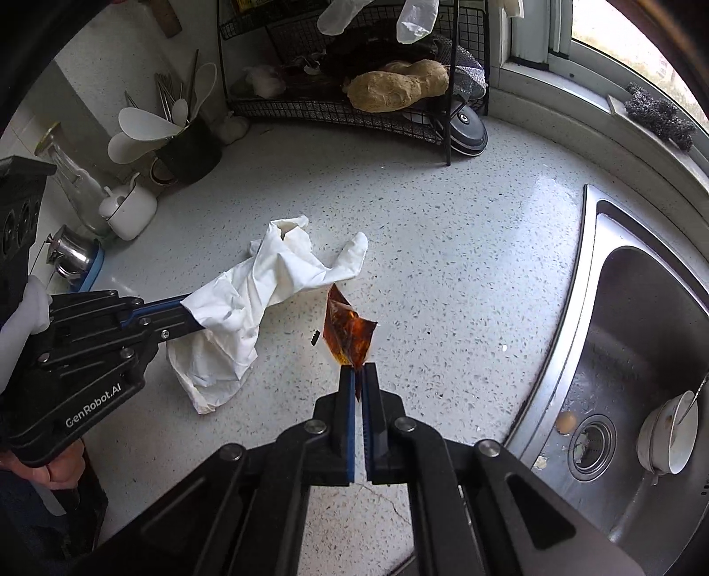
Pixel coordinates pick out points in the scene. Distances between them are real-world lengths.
- How far is the point at 189,214 to the point at 564,326?
- 42.1 centimeters
- distance the point at 170,171 and the point at 566,302
- 51.1 centimeters
- Check whether the point at 170,171 lies at a greater depth than the point at 299,86. Yes or no?
- yes
- Of the point at 564,326 and the point at 323,408, which has the smaller depth?
- the point at 323,408
